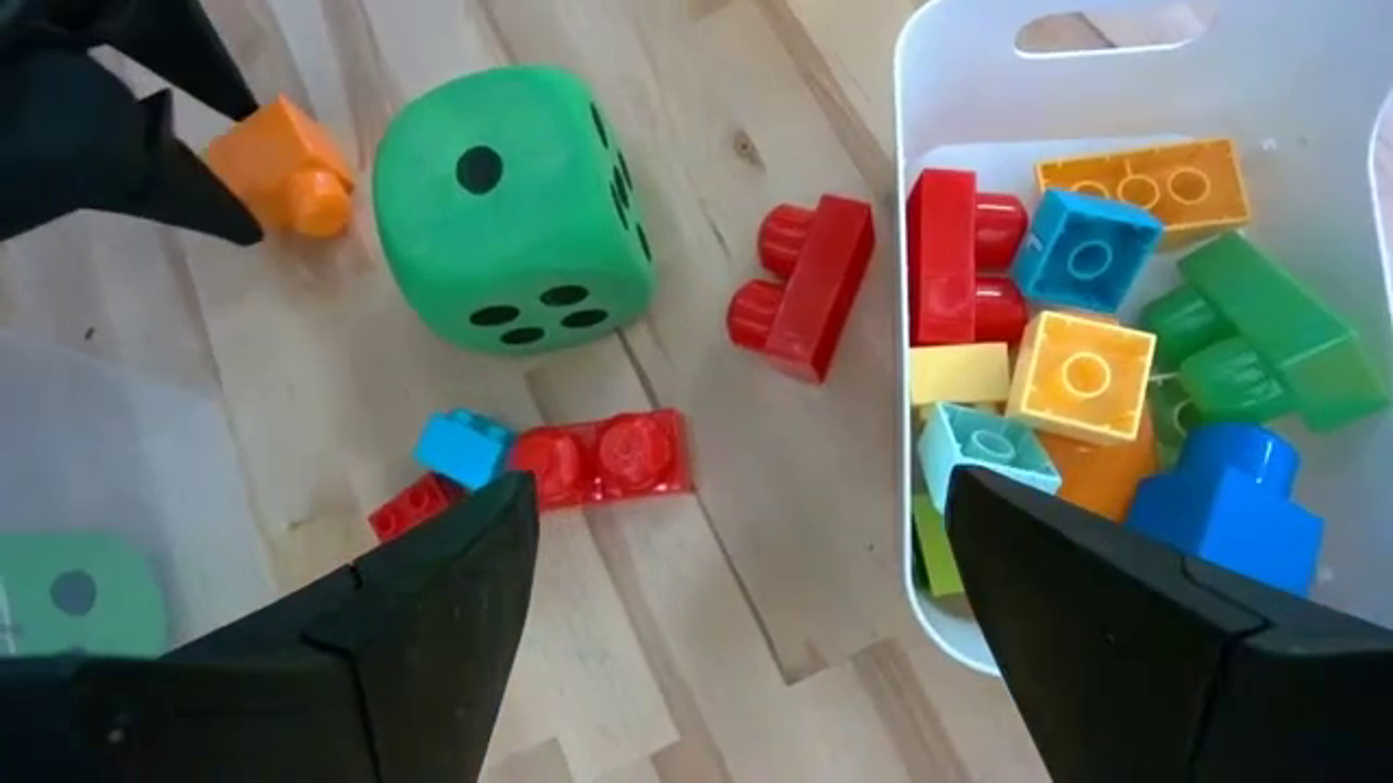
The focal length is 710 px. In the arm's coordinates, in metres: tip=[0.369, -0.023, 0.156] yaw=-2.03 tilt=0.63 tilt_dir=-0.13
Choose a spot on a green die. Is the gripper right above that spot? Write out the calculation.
Green die: at (506, 207)
Where the gripper would land: (820, 538)
Gap right in the image ≈ -0.090 m
Gap up in the image ≈ 0.101 m
Image right, in the arm's axes = (cos(yaw), sin(yaw)) = (cos(-2.03), sin(-2.03)) = (-0.443, -0.896)
Image up, in the arm's axes = (-sin(yaw), cos(yaw)) = (0.896, -0.443)
Move = gap right · image right + gap up · image up = -0.090 · (-0.443, -0.896) + 0.101 · (0.896, -0.443) = (0.130, 0.036) m
Target = tip + move = (0.369, -0.023) + (0.130, 0.036) = (0.499, 0.013) m
Distance to move = √(0.130² + 0.036²) = 0.135 m
Lined up (within 0.02 m)? 0.135 ≥ 0.02, so no
